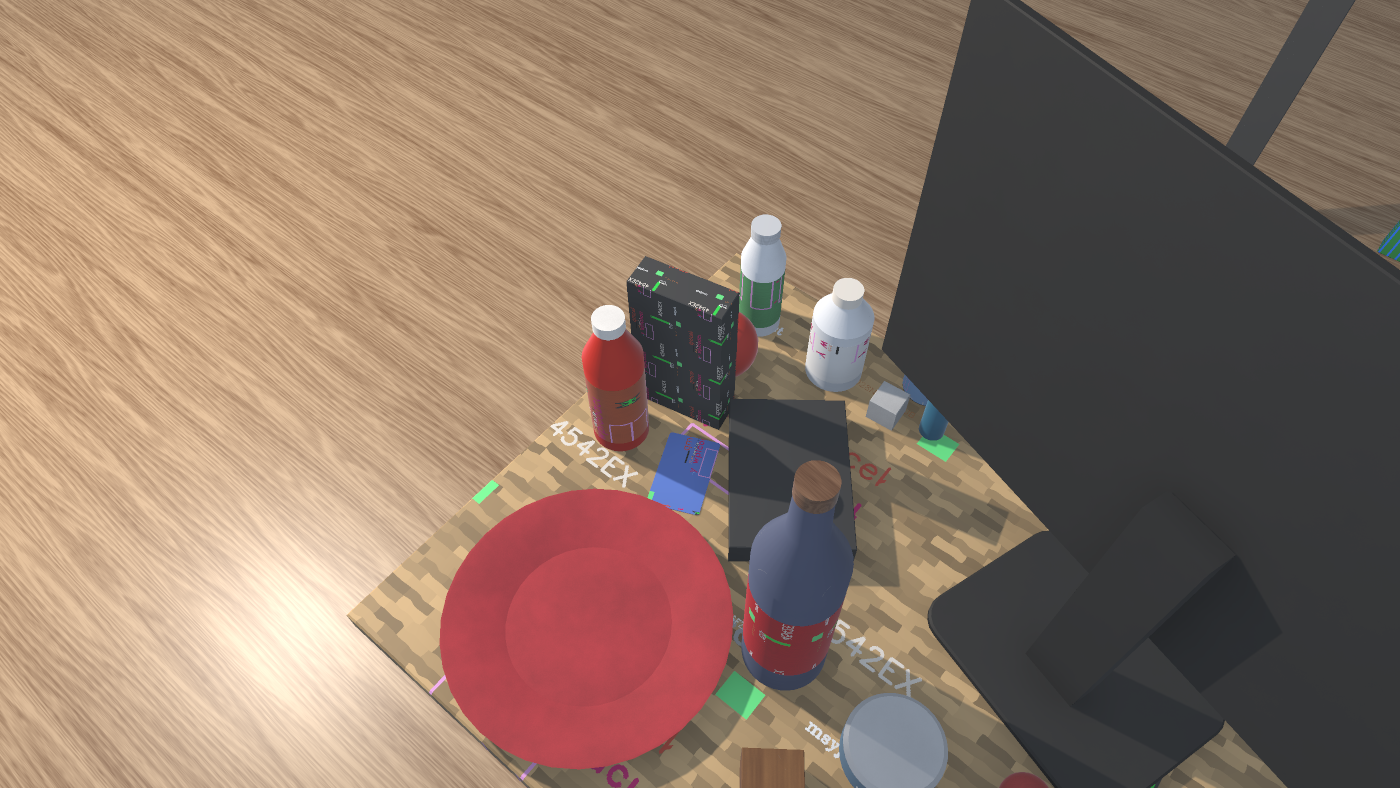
> how far apart the box located at column 775, row 460 and the point at column 1099, row 710
A: 0.602 meters
B: 0.356 meters
C: 1.715 meters
D: 1.016 meters
B
> Roughly how far is the bottle located at column 797, row 584 from the card located at column 684, row 473 in the actual scene?
A: 0.304 meters
B: 0.582 meters
C: 0.159 meters
D: 0.083 meters
A
> distance camera the box located at column 775, row 460
A: 0.928 meters
B: 0.439 meters
C: 1.959 meters
D: 0.208 meters
A
> Tell me the distance from the camera to the card located at column 684, row 473.
A: 4.119 meters
B: 1.982 meters
C: 0.954 meters
C
